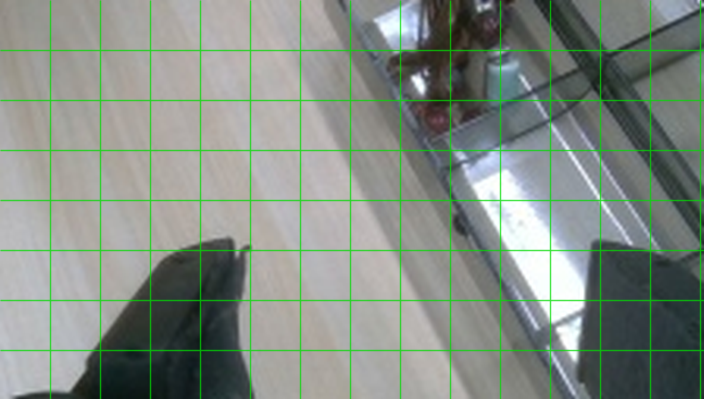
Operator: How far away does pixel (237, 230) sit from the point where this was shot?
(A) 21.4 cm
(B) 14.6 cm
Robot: (A)
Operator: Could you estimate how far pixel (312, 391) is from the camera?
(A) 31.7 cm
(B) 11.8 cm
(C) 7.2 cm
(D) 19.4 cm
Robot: (D)
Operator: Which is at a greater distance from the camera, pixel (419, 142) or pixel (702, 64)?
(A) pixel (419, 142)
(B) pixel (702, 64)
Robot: (B)
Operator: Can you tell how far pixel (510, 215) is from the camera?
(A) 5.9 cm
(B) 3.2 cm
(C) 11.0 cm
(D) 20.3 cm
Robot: (D)
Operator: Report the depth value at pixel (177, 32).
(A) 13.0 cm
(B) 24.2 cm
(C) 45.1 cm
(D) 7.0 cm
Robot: (B)
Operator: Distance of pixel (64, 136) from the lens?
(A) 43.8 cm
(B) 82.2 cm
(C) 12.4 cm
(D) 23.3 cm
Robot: (D)
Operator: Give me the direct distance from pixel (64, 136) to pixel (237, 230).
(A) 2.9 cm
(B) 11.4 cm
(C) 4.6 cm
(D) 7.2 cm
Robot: (D)
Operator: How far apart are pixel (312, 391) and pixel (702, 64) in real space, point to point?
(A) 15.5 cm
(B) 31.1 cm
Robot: (A)
